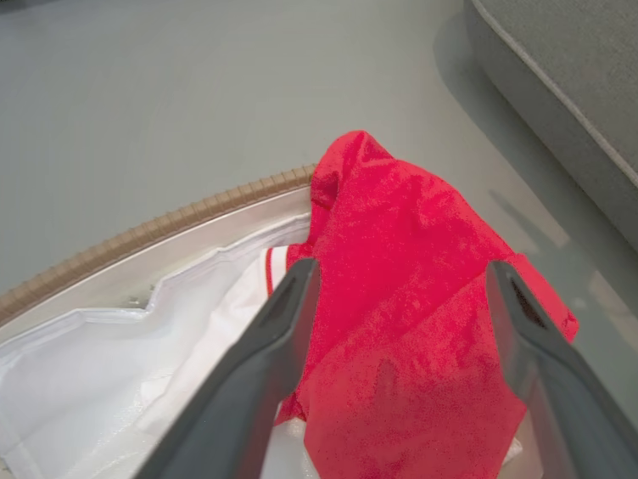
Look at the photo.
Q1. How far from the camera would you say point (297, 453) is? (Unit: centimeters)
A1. roughly 28.2cm

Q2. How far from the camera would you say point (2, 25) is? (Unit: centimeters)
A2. roughly 46.7cm

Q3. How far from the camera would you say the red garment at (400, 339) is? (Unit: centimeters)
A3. roughly 21.9cm

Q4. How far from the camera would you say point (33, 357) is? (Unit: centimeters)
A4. roughly 22.9cm

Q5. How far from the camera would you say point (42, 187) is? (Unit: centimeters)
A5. roughly 40.1cm

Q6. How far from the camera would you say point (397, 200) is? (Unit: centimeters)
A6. roughly 25.1cm

